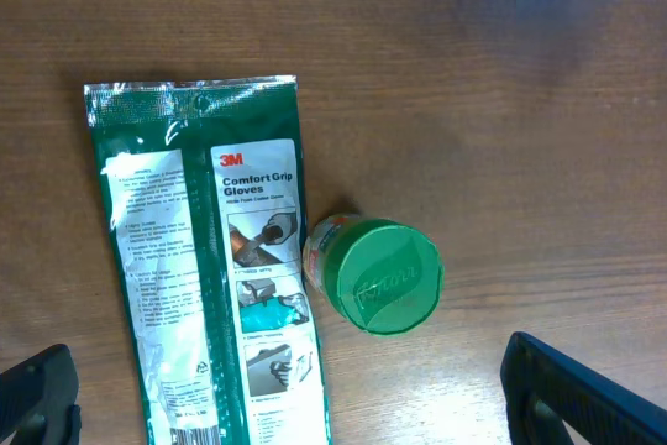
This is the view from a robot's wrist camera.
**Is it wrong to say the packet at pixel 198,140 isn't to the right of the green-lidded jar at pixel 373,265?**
No

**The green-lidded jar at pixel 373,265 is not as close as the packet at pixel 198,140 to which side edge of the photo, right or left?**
Left

